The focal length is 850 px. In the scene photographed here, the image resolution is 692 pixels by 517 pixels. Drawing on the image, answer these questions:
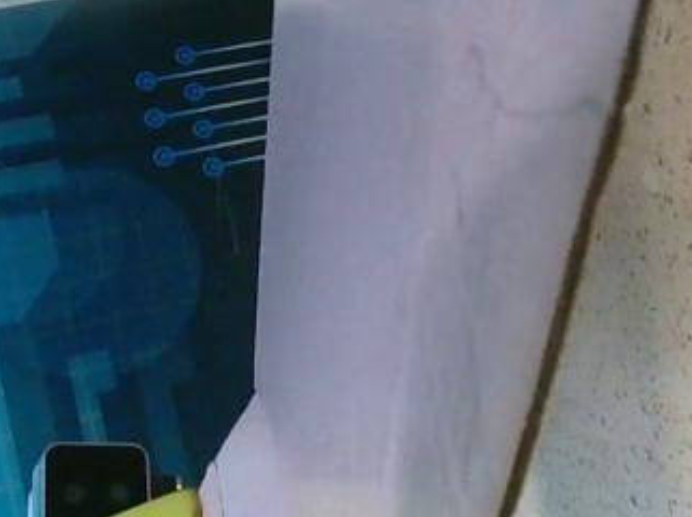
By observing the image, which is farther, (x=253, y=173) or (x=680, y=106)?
(x=253, y=173)

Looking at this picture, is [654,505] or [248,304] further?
[248,304]

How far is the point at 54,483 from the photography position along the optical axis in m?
0.34

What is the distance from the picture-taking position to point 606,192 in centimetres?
25.1

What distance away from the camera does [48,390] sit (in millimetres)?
698

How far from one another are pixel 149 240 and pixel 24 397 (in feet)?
0.53

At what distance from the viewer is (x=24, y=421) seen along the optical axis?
0.69 metres

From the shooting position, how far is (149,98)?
772mm

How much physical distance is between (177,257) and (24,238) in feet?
0.41

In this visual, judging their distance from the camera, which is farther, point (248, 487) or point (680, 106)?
point (248, 487)

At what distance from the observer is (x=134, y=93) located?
771mm

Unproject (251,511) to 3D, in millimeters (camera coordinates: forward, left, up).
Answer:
(227, 25, -68)

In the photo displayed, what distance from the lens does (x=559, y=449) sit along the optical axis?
33.3 cm

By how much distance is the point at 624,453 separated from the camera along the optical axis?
0.906 feet

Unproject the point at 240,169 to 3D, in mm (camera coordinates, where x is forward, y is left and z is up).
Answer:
(765, 93, 79)

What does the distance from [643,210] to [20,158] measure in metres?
0.63

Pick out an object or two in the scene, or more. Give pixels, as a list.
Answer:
- sheet (436, 145)

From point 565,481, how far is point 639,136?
16.6cm
